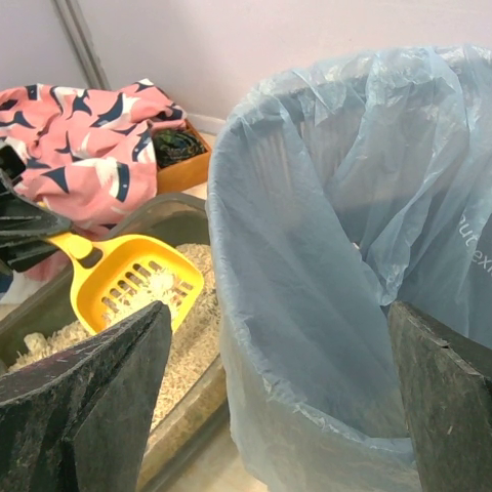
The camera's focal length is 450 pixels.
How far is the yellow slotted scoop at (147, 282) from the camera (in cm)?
41.6
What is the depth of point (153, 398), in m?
0.130
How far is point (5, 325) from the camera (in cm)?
46.0
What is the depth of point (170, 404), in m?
0.434
